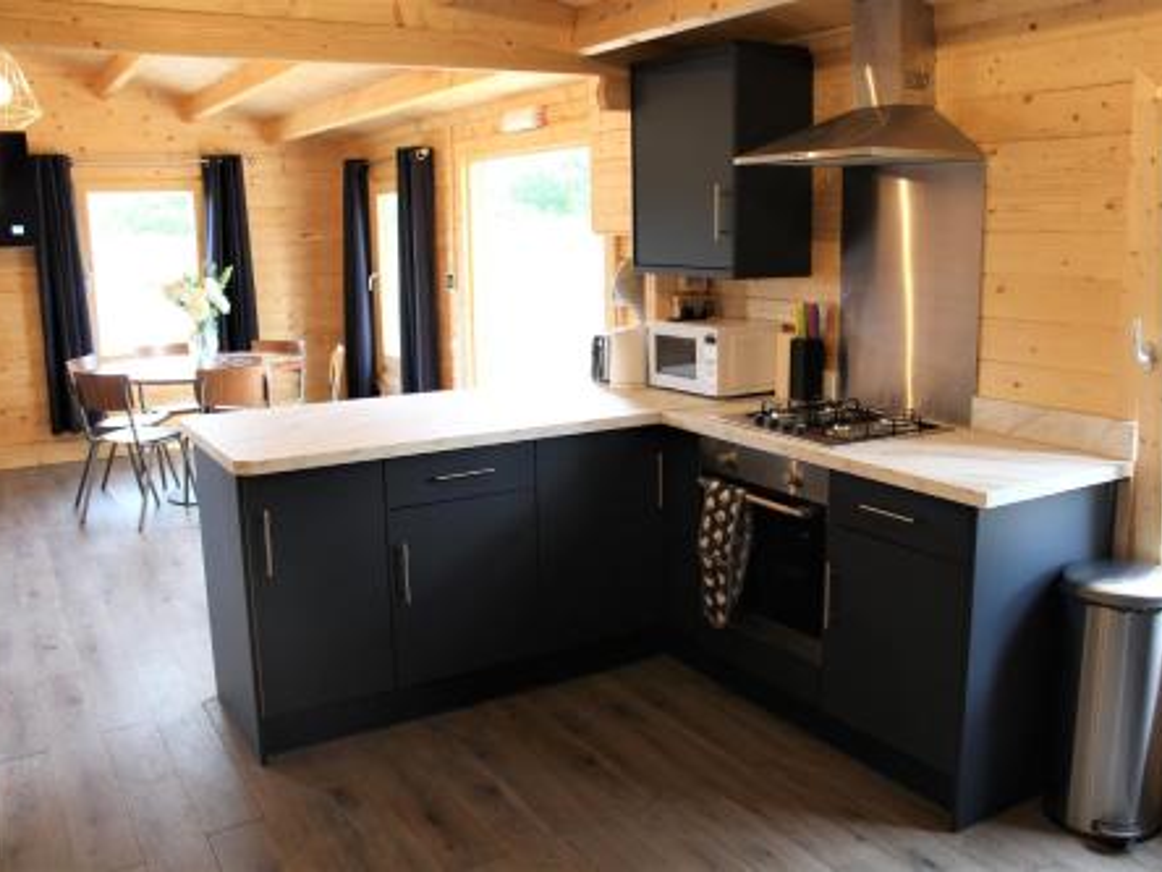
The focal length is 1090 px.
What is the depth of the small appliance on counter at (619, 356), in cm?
398.4
